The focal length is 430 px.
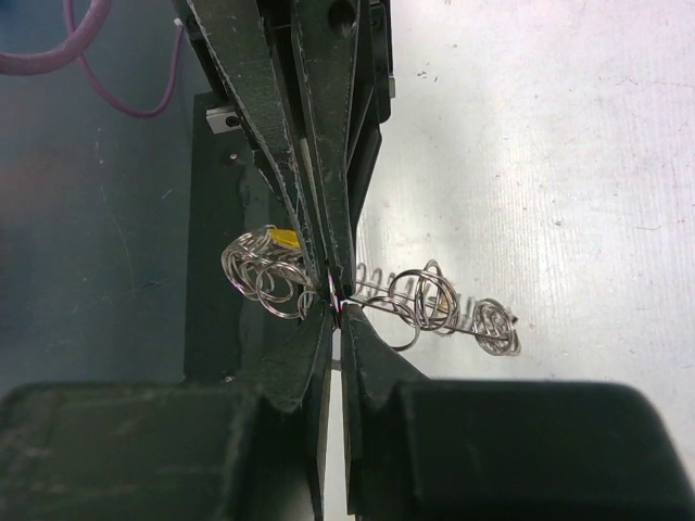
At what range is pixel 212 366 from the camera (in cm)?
45.1

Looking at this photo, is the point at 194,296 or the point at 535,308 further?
the point at 194,296

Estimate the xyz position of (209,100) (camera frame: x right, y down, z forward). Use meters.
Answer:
(-0.160, -0.186, 0.499)

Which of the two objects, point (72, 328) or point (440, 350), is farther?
point (72, 328)

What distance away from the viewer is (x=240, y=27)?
0.12m

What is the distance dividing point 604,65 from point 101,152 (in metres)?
0.57

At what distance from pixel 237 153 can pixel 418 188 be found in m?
0.21

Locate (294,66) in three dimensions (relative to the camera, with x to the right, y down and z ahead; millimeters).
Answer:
(-15, -56, 124)

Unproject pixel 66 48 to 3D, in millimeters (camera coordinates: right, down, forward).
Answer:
(-379, -287, 575)

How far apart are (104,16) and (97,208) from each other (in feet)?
0.88

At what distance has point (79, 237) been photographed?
1.732 ft

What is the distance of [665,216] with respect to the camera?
354 mm

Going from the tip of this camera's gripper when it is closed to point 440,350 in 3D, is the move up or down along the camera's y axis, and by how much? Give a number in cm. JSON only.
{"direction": "down", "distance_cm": 6.4}

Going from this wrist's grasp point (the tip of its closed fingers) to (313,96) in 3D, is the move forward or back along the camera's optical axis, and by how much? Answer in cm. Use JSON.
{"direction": "back", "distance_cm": 2.8}

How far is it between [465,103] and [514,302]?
197 mm

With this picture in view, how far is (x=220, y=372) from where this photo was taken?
447 millimetres

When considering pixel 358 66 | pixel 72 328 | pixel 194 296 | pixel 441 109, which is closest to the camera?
pixel 358 66

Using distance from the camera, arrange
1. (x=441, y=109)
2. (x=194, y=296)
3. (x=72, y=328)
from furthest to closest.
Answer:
(x=72, y=328)
(x=194, y=296)
(x=441, y=109)

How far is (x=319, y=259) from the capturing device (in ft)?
0.43

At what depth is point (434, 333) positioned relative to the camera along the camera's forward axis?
0.39 meters

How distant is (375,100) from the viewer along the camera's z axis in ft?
0.53

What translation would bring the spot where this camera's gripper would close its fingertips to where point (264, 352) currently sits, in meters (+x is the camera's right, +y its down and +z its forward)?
(-0.080, 0.077, 0.288)

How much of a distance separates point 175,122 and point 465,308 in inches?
15.68

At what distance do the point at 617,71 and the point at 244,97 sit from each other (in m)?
0.40

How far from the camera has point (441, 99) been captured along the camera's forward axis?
42.3 cm

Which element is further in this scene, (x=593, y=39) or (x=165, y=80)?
(x=165, y=80)

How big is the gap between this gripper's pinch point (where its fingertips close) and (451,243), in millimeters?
273
